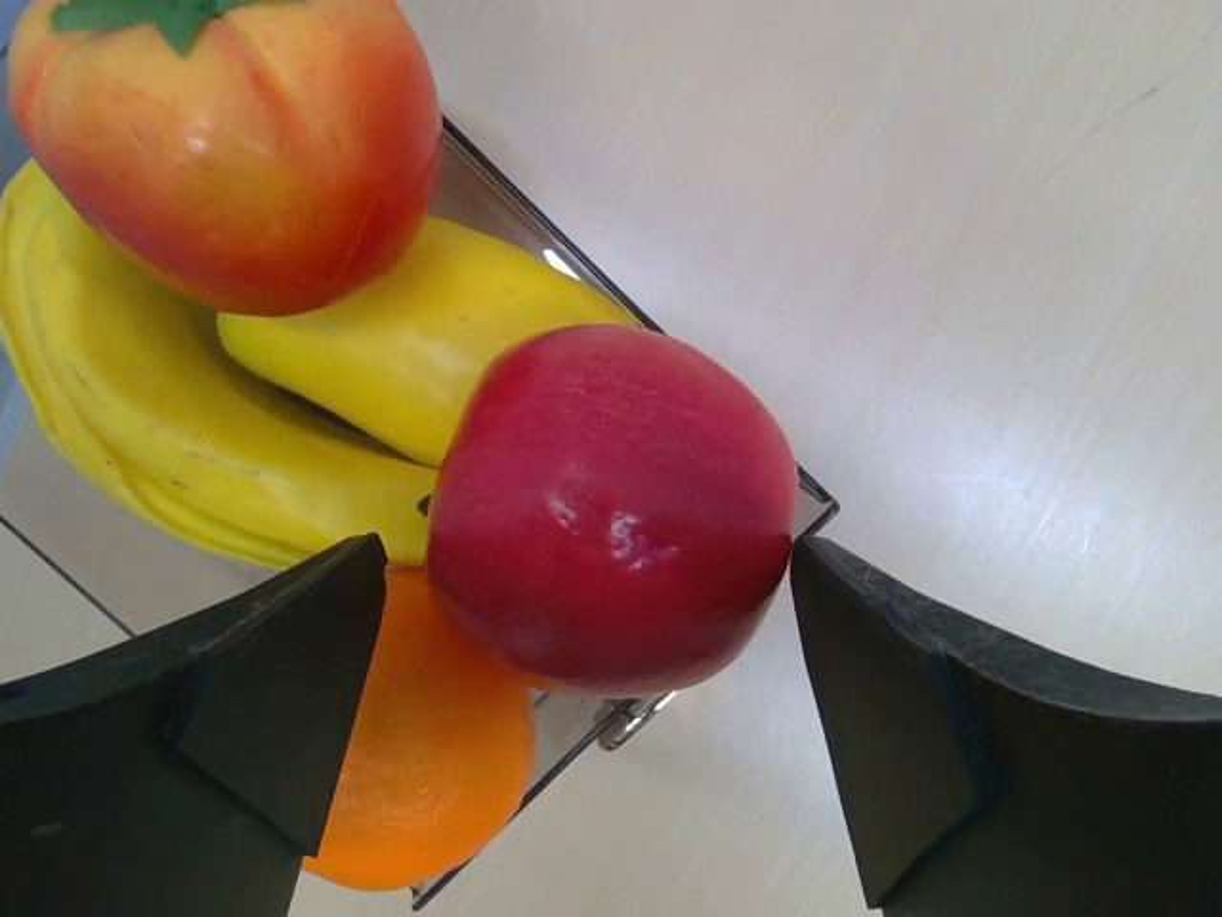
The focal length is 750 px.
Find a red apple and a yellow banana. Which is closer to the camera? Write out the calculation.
Red apple: pixel (617, 491), depth ≈ 13.2 cm
Yellow banana: pixel (188, 440), depth ≈ 18.3 cm
Compare the depths: 13.2 < 18.3
Closer: red apple
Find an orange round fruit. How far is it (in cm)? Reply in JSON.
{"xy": [434, 778], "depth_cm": 16.8}
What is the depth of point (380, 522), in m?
0.186
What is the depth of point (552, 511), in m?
0.132
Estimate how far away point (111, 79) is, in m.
0.128
